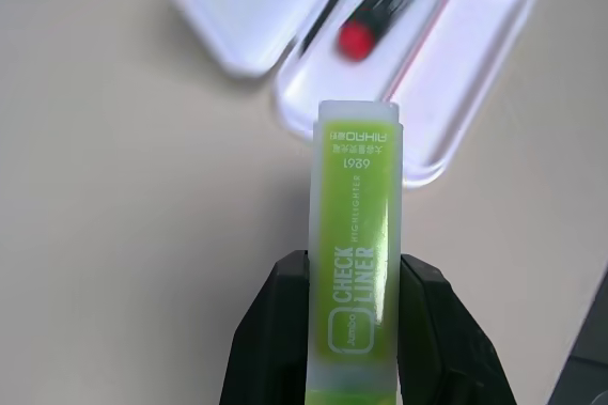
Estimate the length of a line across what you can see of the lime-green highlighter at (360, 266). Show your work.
Real span ≈ 2.3 cm
Edge pixels: (310, 265), (398, 267)
Span in pixels = √((398 − 310)² + (267 − 265)²) = 88 px
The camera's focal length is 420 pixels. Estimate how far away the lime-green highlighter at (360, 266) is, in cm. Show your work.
Distance from the camera = focal length × real span ÷ span in pixels = 420 × 2.3 ÷ 88 = 11.0 cm
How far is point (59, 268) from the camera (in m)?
0.18
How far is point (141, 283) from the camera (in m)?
0.18
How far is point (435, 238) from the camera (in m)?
0.19
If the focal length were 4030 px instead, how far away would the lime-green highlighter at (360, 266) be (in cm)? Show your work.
Distance from the camera = focal length × real span ÷ span in pixels = 4030 × 2.3 ÷ 88 = 105.3 cm
